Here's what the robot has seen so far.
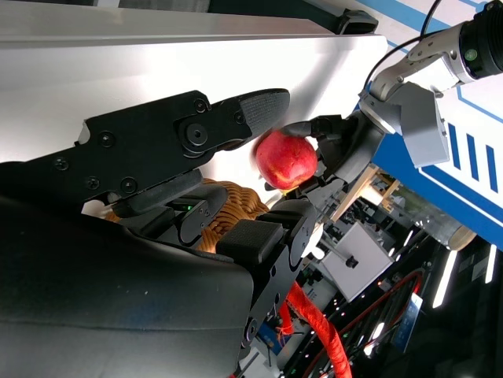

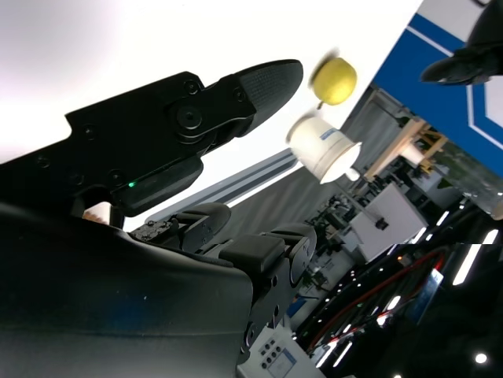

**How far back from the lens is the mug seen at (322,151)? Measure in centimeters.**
56.5 cm

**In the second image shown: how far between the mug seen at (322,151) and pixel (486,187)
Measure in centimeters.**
131.1 cm

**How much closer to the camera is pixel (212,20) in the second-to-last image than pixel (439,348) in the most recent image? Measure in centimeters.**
336.3 cm

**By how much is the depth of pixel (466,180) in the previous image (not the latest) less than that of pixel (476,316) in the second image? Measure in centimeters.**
259.4 cm

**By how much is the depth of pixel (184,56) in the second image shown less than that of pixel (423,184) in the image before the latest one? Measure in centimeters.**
85.5 cm

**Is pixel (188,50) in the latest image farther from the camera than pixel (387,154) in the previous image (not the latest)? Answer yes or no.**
no

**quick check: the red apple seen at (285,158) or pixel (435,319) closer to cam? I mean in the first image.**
the red apple seen at (285,158)

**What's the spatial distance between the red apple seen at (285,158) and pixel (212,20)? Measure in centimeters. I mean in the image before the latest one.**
17.5 cm

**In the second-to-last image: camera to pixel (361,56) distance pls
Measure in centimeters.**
53.4 cm

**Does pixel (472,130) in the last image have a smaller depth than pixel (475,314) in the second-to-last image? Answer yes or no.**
yes

